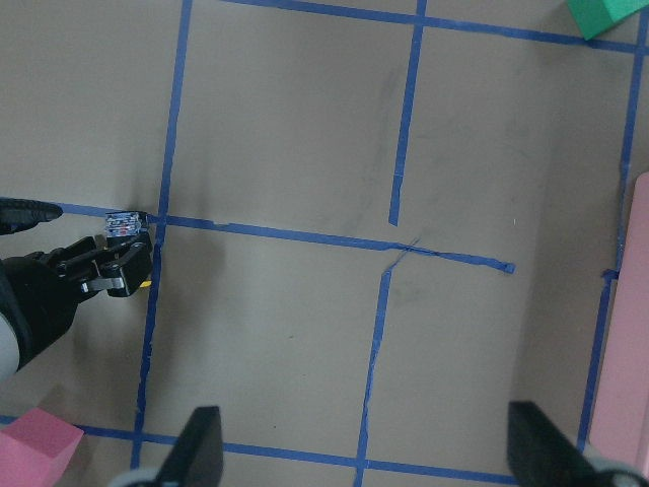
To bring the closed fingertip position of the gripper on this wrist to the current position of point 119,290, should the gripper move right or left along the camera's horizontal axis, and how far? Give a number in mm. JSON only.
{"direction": "left", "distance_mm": 183}

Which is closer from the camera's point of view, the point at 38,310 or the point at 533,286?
the point at 38,310

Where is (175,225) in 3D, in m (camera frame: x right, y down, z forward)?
(-0.158, -0.020, 0.497)

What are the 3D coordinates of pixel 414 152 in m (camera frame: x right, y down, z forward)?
(0.093, -0.097, 0.495)

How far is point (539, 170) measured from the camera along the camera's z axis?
495 mm

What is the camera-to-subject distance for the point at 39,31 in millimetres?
489

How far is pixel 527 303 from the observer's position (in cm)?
50.2

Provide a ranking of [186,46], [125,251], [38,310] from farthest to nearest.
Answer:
1. [186,46]
2. [125,251]
3. [38,310]

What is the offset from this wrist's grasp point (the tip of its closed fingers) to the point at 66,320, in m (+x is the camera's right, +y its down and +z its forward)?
(-0.213, 0.000, 0.204)

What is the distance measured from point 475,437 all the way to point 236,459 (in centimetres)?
25.8

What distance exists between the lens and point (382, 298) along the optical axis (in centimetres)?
50.1

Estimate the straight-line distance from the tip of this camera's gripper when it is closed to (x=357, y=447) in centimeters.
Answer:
38.3

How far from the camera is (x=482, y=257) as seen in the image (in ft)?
1.638

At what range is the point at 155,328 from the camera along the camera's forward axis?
502 millimetres

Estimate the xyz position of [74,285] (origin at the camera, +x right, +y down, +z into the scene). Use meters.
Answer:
(-0.199, 0.032, 0.372)

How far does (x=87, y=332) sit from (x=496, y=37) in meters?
0.531

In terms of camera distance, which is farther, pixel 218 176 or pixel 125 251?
pixel 218 176

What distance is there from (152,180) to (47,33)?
0.187m

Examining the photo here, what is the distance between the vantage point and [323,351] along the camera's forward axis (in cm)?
50.3

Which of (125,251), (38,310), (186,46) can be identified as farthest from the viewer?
(186,46)

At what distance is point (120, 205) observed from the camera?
496mm

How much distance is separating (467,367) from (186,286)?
313mm

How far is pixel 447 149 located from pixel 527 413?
15.58 inches

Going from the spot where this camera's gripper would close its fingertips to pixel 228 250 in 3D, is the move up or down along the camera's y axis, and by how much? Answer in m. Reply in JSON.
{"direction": "up", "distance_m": 0.053}

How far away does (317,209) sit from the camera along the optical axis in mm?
497

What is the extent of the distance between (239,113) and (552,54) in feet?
1.088

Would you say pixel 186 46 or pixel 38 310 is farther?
pixel 186 46
